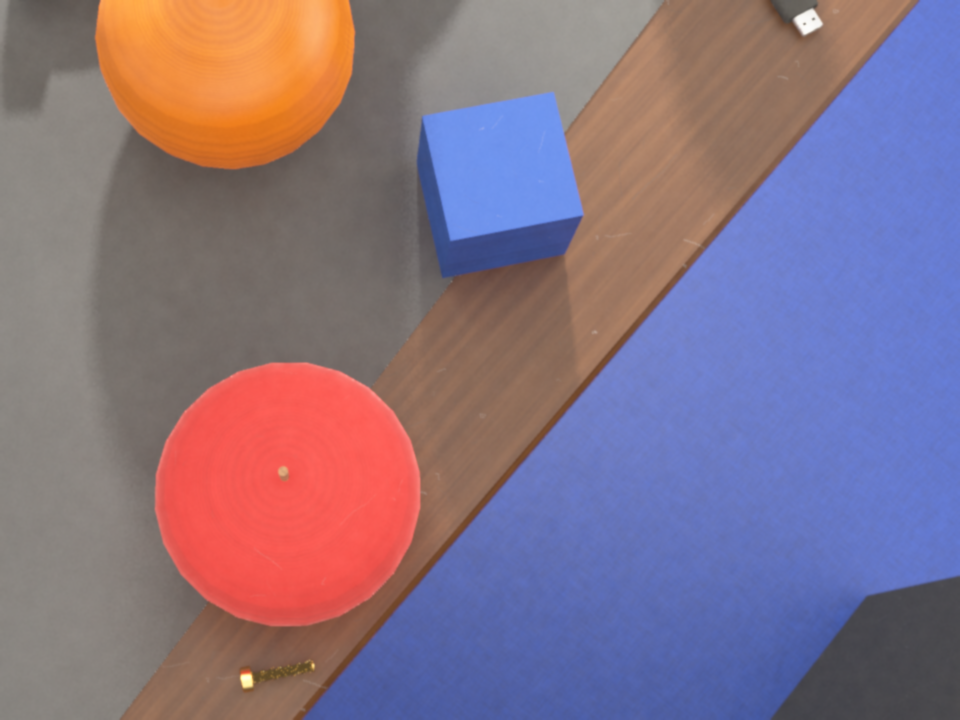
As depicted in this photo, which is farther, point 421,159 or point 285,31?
point 421,159

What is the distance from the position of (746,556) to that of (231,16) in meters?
1.024

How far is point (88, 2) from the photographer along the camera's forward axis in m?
0.525

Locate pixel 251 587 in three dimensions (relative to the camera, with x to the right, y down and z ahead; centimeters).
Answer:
(-6.1, 6.1, 43.4)

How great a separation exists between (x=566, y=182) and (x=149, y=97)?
0.406 feet

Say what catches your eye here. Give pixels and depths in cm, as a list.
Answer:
- bolt (271, 674): 48.1 cm

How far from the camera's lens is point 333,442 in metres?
0.434

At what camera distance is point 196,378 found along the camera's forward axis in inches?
19.77

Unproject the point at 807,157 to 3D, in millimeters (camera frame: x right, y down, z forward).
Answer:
(299, -185, 1478)

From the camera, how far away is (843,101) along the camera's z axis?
149.2 centimetres

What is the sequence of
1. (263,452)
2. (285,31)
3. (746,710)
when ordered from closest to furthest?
(263,452)
(285,31)
(746,710)

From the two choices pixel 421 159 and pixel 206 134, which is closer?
pixel 206 134

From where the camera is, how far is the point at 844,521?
1409 millimetres

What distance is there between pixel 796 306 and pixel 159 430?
102.5cm

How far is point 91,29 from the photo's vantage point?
523 millimetres

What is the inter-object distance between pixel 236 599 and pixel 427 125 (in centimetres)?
15.0

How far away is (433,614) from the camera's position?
1364 millimetres

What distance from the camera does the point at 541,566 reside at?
1380mm
